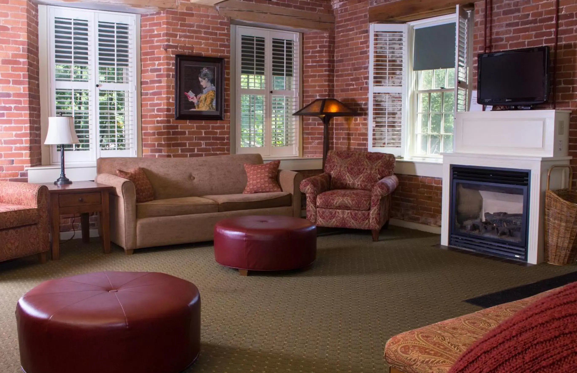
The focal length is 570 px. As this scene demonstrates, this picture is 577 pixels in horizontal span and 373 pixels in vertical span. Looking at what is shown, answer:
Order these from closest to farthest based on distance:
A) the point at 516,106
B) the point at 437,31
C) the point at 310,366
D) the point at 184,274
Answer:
the point at 310,366, the point at 184,274, the point at 516,106, the point at 437,31

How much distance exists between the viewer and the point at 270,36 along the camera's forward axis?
7584 mm

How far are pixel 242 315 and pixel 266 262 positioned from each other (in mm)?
926

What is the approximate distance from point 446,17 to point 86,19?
13.5 ft

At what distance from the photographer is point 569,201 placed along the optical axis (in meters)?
5.33

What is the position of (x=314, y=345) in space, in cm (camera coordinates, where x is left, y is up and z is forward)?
(-15, -90, 324)

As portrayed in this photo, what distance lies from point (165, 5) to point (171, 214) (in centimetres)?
251

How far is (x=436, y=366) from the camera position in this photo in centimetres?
183

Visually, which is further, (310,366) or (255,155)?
(255,155)

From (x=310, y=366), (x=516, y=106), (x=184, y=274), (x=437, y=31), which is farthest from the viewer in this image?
(x=437, y=31)

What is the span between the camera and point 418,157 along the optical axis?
712 cm

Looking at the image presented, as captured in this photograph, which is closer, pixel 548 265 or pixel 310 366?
pixel 310 366

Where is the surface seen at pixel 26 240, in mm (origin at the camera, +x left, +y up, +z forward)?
(2225, -455, 4813)

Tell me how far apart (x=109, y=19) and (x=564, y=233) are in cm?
526

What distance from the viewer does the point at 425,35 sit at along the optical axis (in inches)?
273

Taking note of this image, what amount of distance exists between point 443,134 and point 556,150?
174 cm

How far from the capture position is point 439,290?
4.36 metres

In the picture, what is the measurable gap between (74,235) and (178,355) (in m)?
3.99

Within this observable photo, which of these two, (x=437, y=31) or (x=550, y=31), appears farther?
(x=437, y=31)

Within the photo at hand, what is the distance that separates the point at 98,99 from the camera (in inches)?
256

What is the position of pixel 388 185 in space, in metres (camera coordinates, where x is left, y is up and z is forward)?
(-1.06, 0.01, 6.05)

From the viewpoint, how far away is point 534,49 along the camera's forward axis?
5.43 meters

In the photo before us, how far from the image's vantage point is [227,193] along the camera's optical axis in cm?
652
